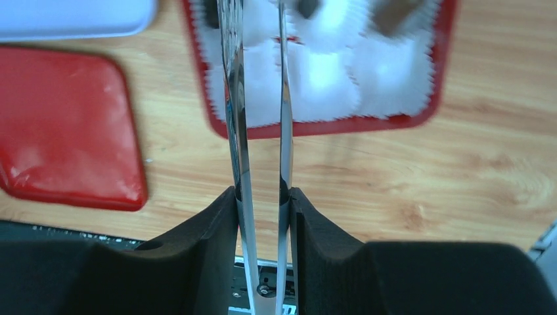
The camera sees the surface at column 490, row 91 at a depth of 0.258 metres.
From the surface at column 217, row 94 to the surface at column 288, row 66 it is 0.068 metres.
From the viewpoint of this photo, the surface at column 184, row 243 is 0.073 metres away.
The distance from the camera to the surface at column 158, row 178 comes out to 0.338 metres.
